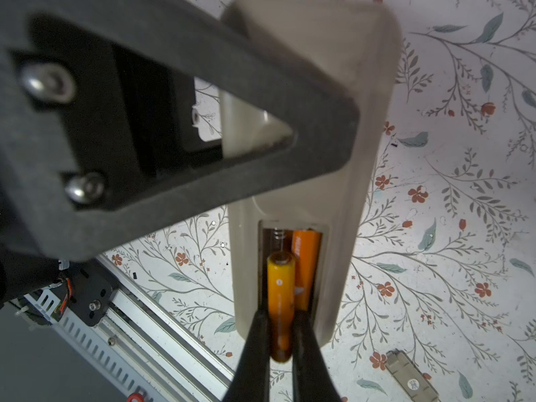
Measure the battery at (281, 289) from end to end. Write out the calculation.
Real span ≈ 4.4 cm
Endpoints: (281, 250), (281, 362)
Span in pixels = 362 - 250 = 112 px
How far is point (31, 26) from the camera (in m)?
0.038
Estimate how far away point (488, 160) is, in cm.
21.0
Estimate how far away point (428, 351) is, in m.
0.229
